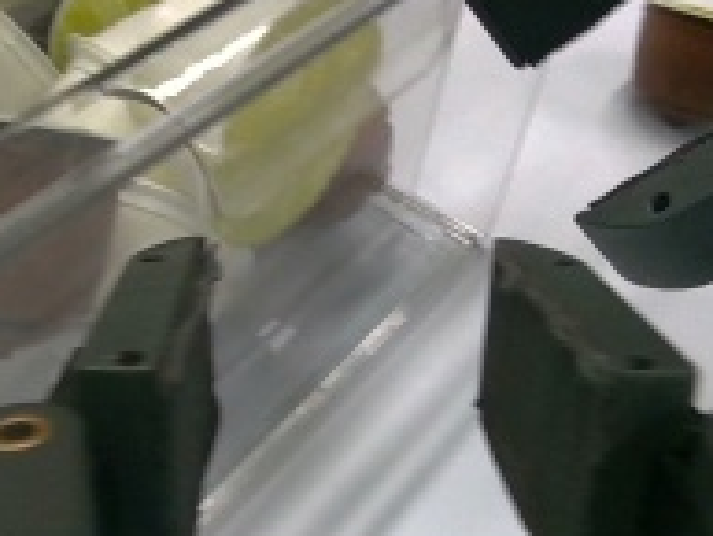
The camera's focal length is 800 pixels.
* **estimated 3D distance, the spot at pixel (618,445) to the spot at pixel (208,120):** 60 millimeters.
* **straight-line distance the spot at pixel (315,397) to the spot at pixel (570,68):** 173 millimeters.
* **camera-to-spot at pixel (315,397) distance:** 199 millimeters.
